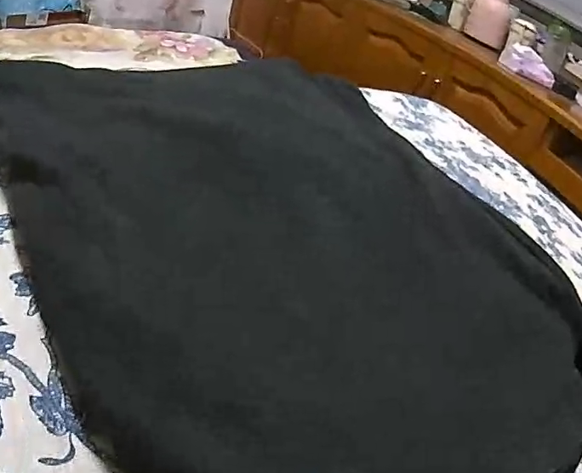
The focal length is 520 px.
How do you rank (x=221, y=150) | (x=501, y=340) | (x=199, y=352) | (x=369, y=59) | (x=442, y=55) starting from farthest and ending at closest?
1. (x=369, y=59)
2. (x=442, y=55)
3. (x=221, y=150)
4. (x=501, y=340)
5. (x=199, y=352)

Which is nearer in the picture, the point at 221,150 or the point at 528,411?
the point at 528,411

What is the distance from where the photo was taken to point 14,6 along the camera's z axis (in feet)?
4.92

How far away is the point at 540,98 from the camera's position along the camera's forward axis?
3.839 ft

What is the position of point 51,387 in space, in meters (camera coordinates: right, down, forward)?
(-0.072, 0.044, 0.142)

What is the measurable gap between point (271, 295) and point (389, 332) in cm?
4.7

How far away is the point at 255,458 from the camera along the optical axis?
0.13m

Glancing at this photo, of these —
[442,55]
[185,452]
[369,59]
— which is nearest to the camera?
[185,452]

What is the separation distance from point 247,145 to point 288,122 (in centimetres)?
5.2

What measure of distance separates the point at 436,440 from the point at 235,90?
0.25 metres

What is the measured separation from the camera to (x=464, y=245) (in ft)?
0.89

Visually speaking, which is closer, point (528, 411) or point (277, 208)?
point (528, 411)

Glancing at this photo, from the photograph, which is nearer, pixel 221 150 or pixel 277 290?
pixel 277 290

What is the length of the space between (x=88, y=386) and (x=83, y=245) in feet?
0.20

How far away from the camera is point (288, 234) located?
0.729ft

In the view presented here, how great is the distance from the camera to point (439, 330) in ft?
0.69

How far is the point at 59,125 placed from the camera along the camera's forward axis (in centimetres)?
24.7

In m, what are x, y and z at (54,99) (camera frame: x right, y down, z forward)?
(-0.126, -0.082, 0.268)

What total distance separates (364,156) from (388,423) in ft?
0.58

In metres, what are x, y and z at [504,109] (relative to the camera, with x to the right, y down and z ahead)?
(0.552, -0.343, 1.248)

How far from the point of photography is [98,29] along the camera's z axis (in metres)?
1.24

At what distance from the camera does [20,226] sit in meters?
0.19

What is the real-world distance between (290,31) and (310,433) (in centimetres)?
188.9
